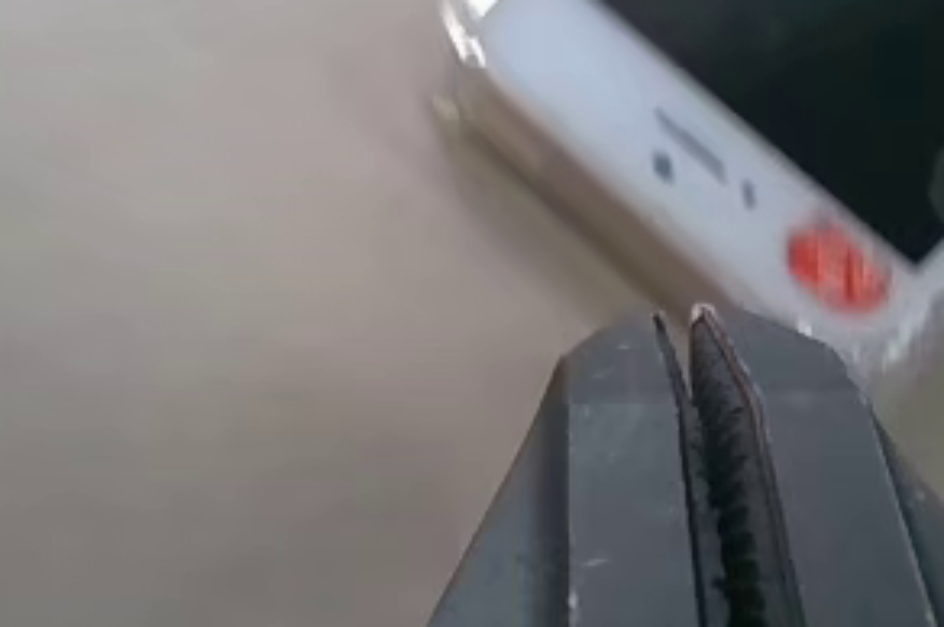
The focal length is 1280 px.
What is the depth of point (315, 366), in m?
0.118
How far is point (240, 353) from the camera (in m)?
0.117
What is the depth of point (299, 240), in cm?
12.6
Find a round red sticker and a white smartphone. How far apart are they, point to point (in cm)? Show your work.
Round red sticker: pixel (855, 282), depth ≈ 13.4 cm
White smartphone: pixel (674, 82), depth ≈ 14.3 cm
Difference across the image ≈ 2.9 cm
Depth difference = 14.3 - 13.4 = 0.9 cm
Total distance = √(difference across the image² + depth difference²) = √(2.9² + 0.9²) = 3.0 cm
